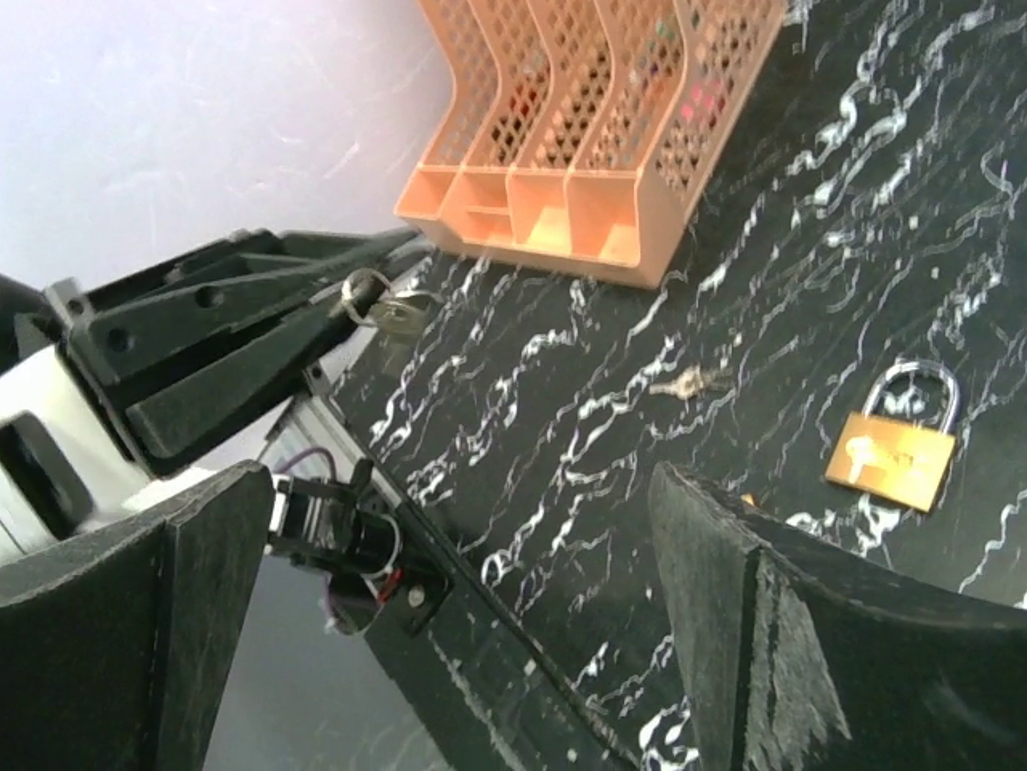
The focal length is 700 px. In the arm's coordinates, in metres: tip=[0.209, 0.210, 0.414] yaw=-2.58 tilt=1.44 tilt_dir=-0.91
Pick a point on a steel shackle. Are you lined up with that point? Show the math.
Steel shackle: pixel (905, 368)
Where the gripper would land if lowered vertically: (885, 679)
Offset right in the image ≈ 0.069 m
Offset up in the image ≈ 0.195 m
Image right, in the arm's axes = (cos(yaw), sin(yaw)) = (cos(-2.58), sin(-2.58)) = (-0.846, -0.533)
Image up, in the arm's axes = (-sin(yaw), cos(yaw)) = (0.533, -0.846)
Move = offset right · image right + offset up · image up = 0.069 · (-0.846, -0.533) + 0.195 · (0.533, -0.846) = (0.046, -0.202) m
Target = tip + move = (0.209, 0.210) + (0.046, -0.202) = (0.255, 0.008) m
Length of the move = √(0.046² + (-0.202)²) = 0.207 m
Lined up (within 0.02 m)? 0.207 ≥ 0.02, so no
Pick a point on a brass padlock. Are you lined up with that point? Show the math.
Brass padlock: pixel (891, 456)
Where the gripper would land if lowered vertically: (885, 679)
Offset right in the image ≈ 0.044 m
Offset up in the image ≈ 0.132 m
Image right, in the arm's axes = (cos(yaw), sin(yaw)) = (cos(-2.58), sin(-2.58)) = (-0.846, -0.533)
Image up, in the arm's axes = (-sin(yaw), cos(yaw)) = (0.533, -0.846)
Move = offset right · image right + offset up · image up = 0.044 · (-0.846, -0.533) + 0.132 · (0.533, -0.846) = (0.033, -0.135) m
Target = tip + move = (0.209, 0.210) + (0.033, -0.135) = (0.242, 0.075) m
Length of the move = √(0.033² + (-0.135)²) = 0.139 m
Lined up (within 0.02 m)? 0.139 ≥ 0.02, so no
